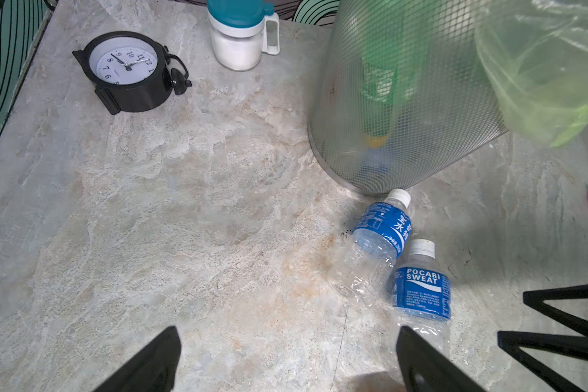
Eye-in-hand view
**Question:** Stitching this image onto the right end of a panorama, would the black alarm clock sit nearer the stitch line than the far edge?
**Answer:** yes

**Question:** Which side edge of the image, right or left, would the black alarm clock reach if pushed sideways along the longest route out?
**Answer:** right

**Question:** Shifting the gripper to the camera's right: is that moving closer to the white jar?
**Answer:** no

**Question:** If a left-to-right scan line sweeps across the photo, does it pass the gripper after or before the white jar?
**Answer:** after

